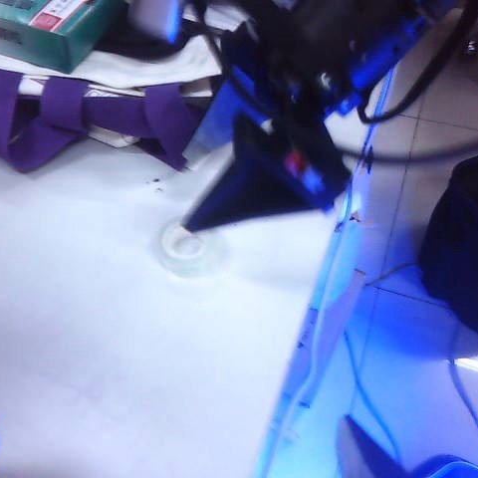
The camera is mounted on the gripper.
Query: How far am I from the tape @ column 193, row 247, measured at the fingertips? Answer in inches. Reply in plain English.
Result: About 10.2 inches from the tape @ column 193, row 247.
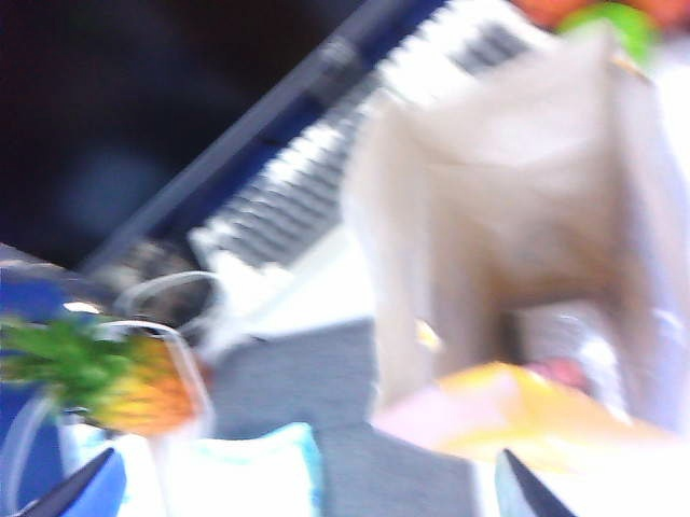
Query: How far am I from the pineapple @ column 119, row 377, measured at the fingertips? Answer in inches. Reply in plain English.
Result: About 16.9 inches from the pineapple @ column 119, row 377.
